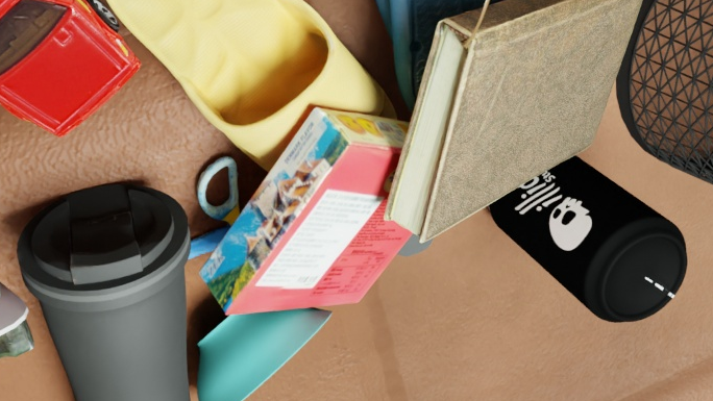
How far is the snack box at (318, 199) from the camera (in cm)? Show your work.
Opposite edges: (388, 119), (251, 313)
True span ≈ 15.9 cm
Span in pixels = √((388 − 251)² + (313 − 119)²) = 237 px
Focal length ≈ 960 px
Distance from the camera = focal length × true span ÷ span in pixels = 960 × 15.9 ÷ 237 = 64.4 cm
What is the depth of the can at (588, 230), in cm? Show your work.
Opposite edges: (532, 179), (669, 302)
True span ≈ 13.2 cm
Span in pixels = √((669 − 532)² + (302 − 179)²) = 184 px
Distance from the camera = focal length × true span ÷ span in pixels = 960 × 13.2 ÷ 184 = 68.9 cm
